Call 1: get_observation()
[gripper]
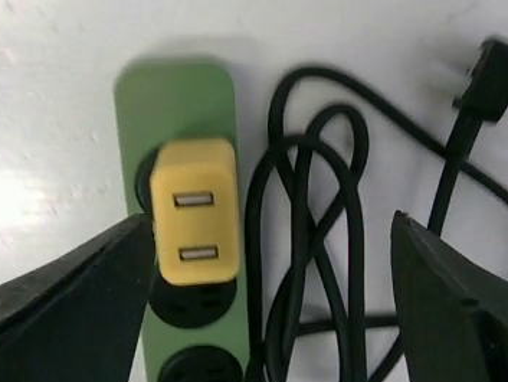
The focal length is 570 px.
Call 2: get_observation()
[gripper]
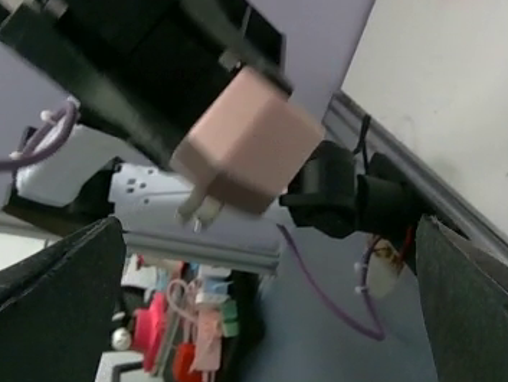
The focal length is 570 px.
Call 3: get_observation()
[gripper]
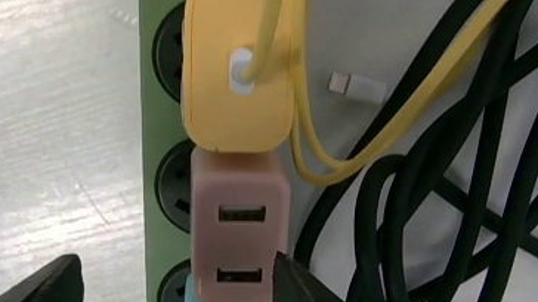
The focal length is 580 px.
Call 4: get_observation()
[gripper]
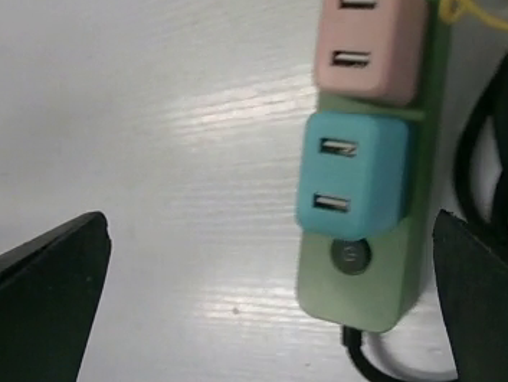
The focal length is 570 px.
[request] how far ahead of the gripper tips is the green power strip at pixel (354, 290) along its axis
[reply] Along the tool axis, the green power strip at pixel (354, 290) sits beyond the tool tip by 24 mm.
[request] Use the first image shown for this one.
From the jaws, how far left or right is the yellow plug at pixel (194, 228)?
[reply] Measured sideways from the fingers, the position of the yellow plug at pixel (194, 228) is 24 mm left.
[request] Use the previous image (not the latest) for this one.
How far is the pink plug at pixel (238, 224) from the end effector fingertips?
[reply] The gap between the jaw tips and the pink plug at pixel (238, 224) is about 21 mm.
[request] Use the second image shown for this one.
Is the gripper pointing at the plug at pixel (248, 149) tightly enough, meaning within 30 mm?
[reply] Yes.
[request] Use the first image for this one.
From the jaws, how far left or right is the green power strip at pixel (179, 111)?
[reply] The lateral move that lines the hand up with the green power strip at pixel (179, 111) is 38 mm left.
